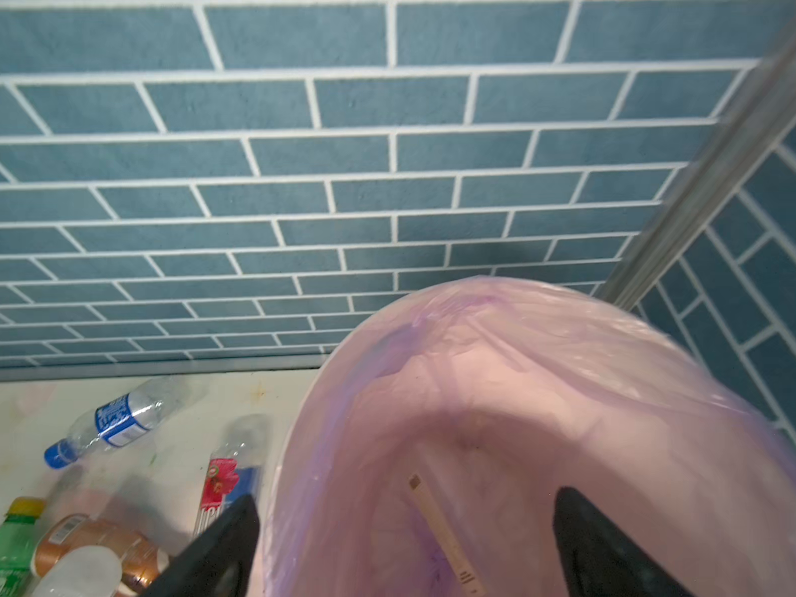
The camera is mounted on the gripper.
Would the Pocari bottle at pixel (x=121, y=420) be too wide for fingers opened to 2 centimeters? -> yep
On the screen, to get to the white cap at pixel (x=81, y=577), which vertical direction does the Pocari bottle at pixel (x=121, y=420) need to take? -> down
